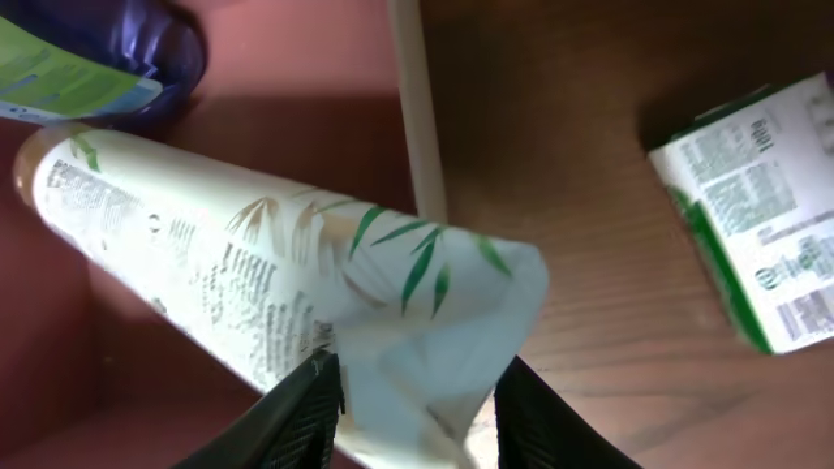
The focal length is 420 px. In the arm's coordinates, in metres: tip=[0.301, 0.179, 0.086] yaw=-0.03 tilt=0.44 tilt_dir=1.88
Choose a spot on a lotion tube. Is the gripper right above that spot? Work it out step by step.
Lotion tube: at (261, 261)
Going straight down, the gripper lands at: (412, 387)
Gap right in the picture ≈ -0.039 m
Gap up in the picture ≈ 0.028 m
Picture right, in the arm's axes = (cos(yaw), sin(yaw)) = (cos(-0.03), sin(-0.03)) = (1.000, -0.030)
Picture up, in the arm's axes = (-sin(yaw), cos(yaw)) = (0.030, 1.000)
Move = gap right × picture right + gap up × picture up = -0.039 × (1.000, -0.030) + 0.028 × (0.030, 1.000) = (-0.038, 0.029) m
Target = tip + move = (0.301, 0.179) + (-0.038, 0.029) = (0.263, 0.208) m
Length of the move = √((-0.038)² + 0.029²) = 0.048 m
Lined up (within 0.02 m)? 0.048 ≥ 0.02, so no
